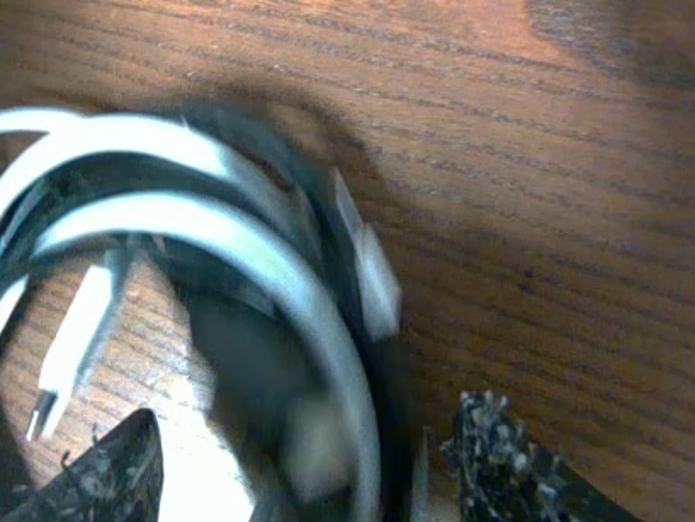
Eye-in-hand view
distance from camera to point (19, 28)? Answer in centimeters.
The estimated depth of point (19, 28) from the camera is 11.8 cm.
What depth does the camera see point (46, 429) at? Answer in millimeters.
Point (46, 429) sits 114 mm from the camera.
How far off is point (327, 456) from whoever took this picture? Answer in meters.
The z-distance from the camera to point (327, 456) is 0.101 m.
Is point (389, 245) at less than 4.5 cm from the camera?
No
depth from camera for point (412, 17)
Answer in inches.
The camera sees point (412, 17) at a depth of 4.0 in.
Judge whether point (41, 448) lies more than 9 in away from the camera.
No
